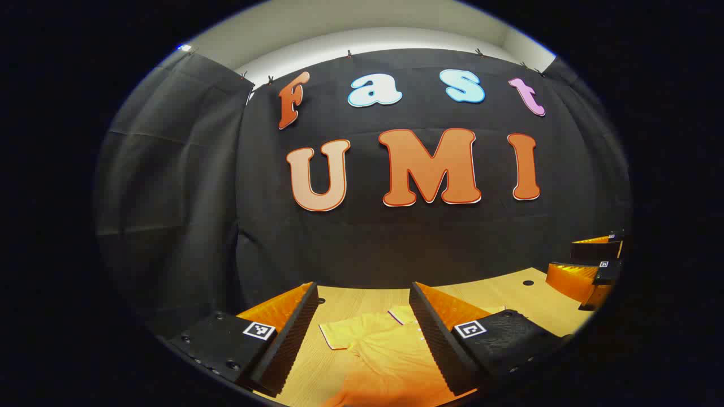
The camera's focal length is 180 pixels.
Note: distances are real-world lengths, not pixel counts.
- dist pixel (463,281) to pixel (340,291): 0.54 m
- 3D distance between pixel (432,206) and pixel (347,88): 0.70 m
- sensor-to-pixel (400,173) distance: 0.65 m
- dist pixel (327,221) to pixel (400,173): 0.37 m
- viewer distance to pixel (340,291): 0.68 m
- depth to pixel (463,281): 0.65 m
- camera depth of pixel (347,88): 0.66 m
